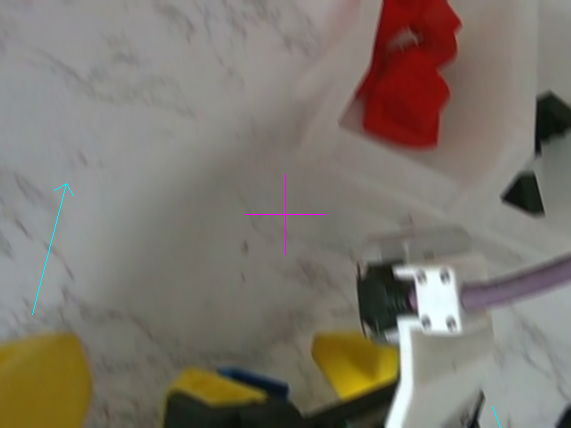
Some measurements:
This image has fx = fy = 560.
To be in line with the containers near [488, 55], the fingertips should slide 8.1 centimetres to the right.
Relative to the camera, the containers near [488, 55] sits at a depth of 37.5 centimetres.
